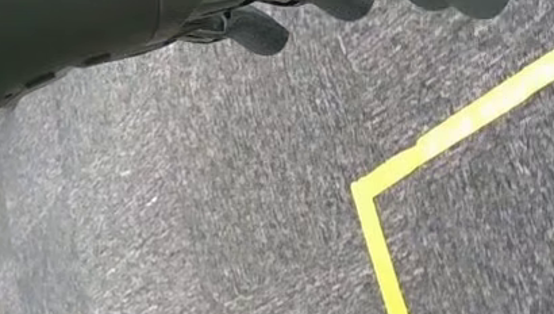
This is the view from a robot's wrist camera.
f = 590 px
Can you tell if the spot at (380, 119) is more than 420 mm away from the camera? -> Yes.
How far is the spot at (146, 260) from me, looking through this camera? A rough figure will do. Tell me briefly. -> The spot at (146, 260) lies at roughly 135 cm from the camera.
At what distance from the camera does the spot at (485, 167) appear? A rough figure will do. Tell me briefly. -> Looking through the camera, the spot at (485, 167) is about 69 cm away.
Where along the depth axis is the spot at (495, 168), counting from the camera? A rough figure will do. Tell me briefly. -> The camera sees the spot at (495, 168) at a depth of 68 cm.
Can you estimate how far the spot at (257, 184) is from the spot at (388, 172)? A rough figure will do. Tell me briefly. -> Going straight from the spot at (388, 172) to the spot at (257, 184) covers 31 cm.
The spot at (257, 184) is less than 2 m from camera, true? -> Yes.
